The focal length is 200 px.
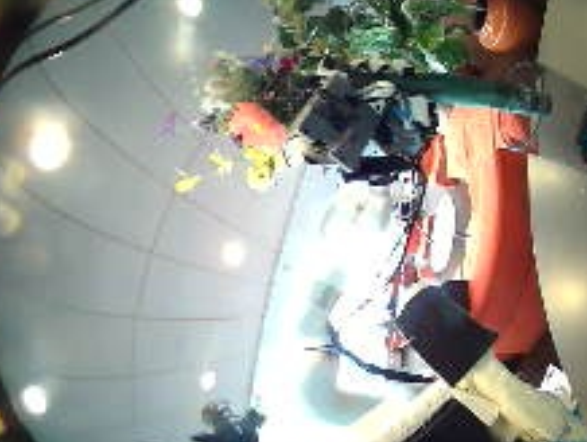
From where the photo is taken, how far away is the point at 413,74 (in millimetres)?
181

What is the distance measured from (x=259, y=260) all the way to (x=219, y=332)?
3.607ft

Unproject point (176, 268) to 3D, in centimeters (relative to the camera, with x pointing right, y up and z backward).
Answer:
(-107.4, -40.8, -173.5)

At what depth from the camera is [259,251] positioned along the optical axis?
9.400 ft

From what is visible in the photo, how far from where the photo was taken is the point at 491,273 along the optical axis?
611 millimetres

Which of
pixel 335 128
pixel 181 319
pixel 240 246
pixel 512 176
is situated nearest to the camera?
pixel 335 128

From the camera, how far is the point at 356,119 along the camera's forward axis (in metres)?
0.165

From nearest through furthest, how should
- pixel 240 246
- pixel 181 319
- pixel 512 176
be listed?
pixel 512 176 < pixel 181 319 < pixel 240 246

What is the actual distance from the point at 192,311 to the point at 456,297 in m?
2.233

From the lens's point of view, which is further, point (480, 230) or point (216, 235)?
point (216, 235)

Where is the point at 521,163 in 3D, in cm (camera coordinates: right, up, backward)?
(99.7, 28.4, -52.4)

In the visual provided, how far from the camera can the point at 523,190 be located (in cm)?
51.4

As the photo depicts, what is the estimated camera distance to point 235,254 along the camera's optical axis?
244.5 centimetres

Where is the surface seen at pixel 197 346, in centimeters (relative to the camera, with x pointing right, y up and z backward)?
(-108.6, -130.1, -190.8)

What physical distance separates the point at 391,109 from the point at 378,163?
15.1cm

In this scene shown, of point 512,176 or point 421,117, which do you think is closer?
point 421,117

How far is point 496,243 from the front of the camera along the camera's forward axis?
1.964 ft

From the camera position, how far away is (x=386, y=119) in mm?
186

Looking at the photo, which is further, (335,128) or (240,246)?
(240,246)

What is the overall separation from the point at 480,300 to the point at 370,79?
1055 millimetres

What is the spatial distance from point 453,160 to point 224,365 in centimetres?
366.5

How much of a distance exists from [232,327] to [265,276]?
2.858 feet

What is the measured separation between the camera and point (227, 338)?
2319 millimetres
